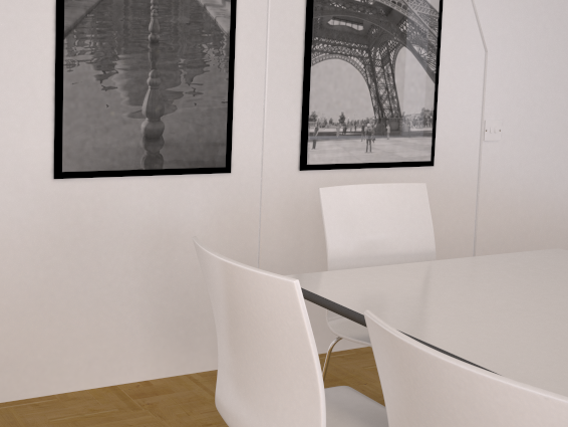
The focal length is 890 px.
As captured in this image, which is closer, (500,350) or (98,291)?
(500,350)

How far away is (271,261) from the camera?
4.05m

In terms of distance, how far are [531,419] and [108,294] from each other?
2.61m

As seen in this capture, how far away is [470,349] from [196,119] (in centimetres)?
195

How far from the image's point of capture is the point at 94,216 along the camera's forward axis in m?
3.57

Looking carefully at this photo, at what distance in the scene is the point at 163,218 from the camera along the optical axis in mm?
3731

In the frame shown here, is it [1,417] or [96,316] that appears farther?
[96,316]

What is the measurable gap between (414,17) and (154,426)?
2.23m

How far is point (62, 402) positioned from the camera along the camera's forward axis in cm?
353

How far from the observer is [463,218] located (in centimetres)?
462

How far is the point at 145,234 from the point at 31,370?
0.70m

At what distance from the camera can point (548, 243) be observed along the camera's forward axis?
498 cm

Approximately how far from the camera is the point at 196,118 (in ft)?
12.2

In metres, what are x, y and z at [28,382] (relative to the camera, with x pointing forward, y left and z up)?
(3.54, 1.01, -0.67)

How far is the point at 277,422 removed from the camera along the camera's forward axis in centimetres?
200

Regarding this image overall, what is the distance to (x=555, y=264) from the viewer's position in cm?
303

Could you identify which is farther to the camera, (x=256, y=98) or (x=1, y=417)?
(x=256, y=98)

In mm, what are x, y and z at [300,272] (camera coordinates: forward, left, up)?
(4142, -75, -271)

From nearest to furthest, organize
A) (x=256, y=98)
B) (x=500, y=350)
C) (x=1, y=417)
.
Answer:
1. (x=500, y=350)
2. (x=1, y=417)
3. (x=256, y=98)

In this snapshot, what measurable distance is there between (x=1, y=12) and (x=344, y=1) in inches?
61.1

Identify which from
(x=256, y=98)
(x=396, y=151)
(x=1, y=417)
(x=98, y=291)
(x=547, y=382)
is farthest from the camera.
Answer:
(x=396, y=151)

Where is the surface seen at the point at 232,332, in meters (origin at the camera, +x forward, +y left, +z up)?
(2.12, 0.12, -0.28)

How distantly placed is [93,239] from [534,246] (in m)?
2.51
